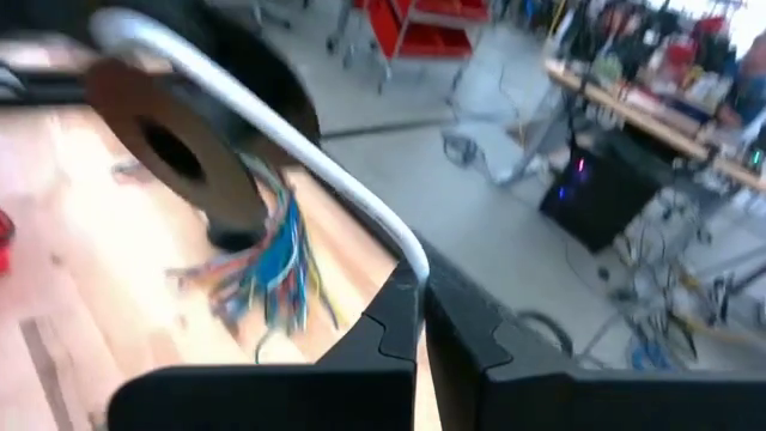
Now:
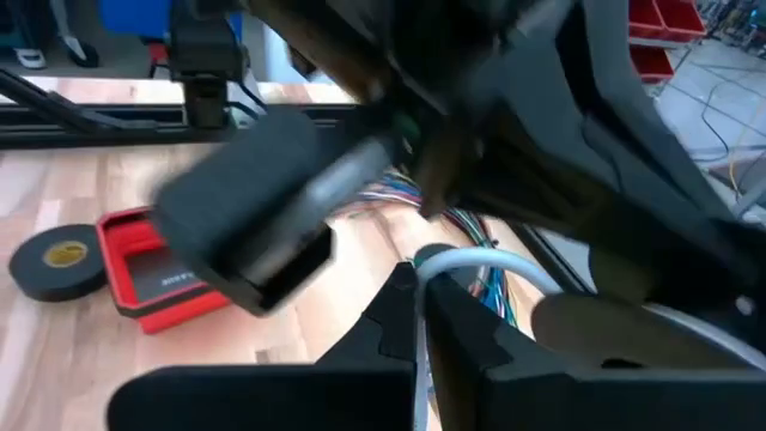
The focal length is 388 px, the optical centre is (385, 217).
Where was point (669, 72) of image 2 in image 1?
[469, 48]
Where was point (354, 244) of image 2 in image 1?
[150, 207]
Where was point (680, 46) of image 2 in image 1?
[475, 26]
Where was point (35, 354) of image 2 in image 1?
out of view
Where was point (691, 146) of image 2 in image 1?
[491, 111]
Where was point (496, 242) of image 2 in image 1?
[293, 188]
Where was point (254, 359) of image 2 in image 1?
[20, 333]
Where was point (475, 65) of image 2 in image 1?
out of view
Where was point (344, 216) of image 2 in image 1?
[133, 182]
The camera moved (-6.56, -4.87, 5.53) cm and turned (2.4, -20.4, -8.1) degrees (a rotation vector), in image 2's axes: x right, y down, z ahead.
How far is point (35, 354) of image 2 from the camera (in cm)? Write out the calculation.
Match in image 1: out of view, so can't triangulate
Estimated depth: about 29.7 cm
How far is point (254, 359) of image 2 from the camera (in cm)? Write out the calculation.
Match in image 1: (20, 333)
Lens distortion: small
With the camera's turn undone = (20, 333) rotated by (-2.4, 20.4, 8.1) degrees = (209, 290)
Parallax in y = 290 - 359 = -69 px
Pixels from centre = 290 - 217 = 73 px
Depth = (focal length * move down - pixels from centre * move ahead) / parallax = (388 * (-4.87) - 73 * 5.53) / (-69) = (-1889.56 - 403.69) / (-69) = -2293.25 / (-69) = 33.2 cm
